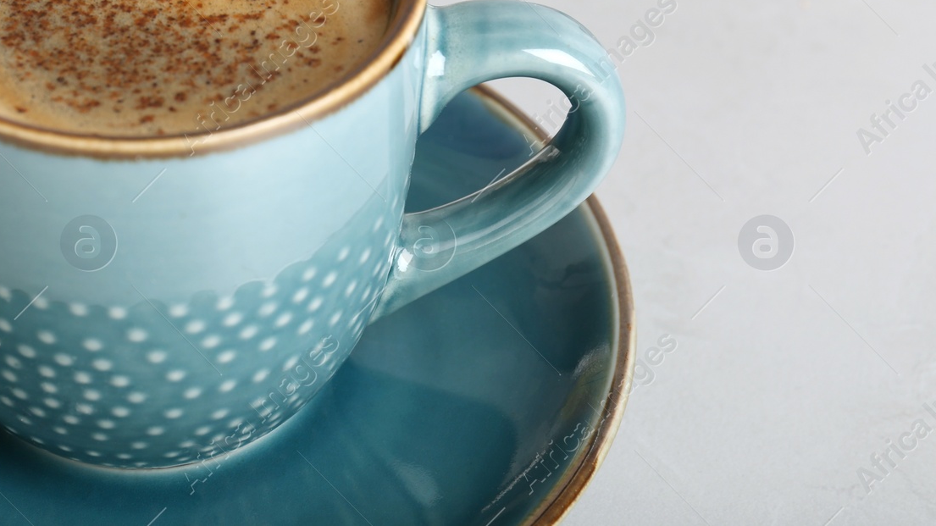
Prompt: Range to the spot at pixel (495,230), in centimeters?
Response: ~30.6 centimeters

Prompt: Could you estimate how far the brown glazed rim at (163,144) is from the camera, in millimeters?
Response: ~256 millimeters

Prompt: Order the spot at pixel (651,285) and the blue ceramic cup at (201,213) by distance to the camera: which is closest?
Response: The blue ceramic cup at (201,213)

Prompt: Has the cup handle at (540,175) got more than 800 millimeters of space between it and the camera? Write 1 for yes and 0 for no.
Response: 0

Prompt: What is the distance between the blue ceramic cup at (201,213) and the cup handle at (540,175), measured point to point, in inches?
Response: ~2.6 inches

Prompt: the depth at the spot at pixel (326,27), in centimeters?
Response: ~29.3 centimeters

